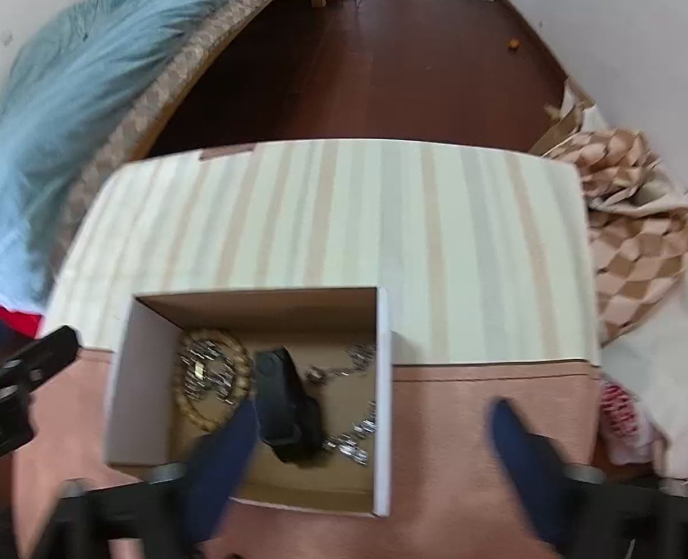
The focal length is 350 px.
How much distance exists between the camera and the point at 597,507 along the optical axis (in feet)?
0.159

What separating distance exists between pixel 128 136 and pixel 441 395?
642mm

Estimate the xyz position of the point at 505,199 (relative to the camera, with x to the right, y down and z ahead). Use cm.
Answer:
(14.4, -7.5, 29.1)

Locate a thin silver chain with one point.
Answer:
(352, 443)

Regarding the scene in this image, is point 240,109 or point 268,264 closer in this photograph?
point 268,264

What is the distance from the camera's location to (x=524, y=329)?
0.773 feet

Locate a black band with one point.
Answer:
(287, 407)

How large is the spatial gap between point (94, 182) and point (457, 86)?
45.60 inches

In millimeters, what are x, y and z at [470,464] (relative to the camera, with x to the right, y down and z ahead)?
(83, 122, 200)

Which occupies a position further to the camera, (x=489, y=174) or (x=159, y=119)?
(x=159, y=119)

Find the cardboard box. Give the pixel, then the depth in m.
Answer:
(385, 405), 0.161 m

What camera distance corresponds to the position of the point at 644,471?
0.450 meters

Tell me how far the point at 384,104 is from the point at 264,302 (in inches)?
42.08

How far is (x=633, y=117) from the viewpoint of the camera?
62.2 centimetres

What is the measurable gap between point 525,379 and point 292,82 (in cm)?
136.6

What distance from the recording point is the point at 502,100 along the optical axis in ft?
3.384

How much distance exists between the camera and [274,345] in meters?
0.260

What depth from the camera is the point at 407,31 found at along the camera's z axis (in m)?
1.363

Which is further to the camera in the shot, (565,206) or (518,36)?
(518,36)

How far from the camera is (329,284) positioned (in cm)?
27.8
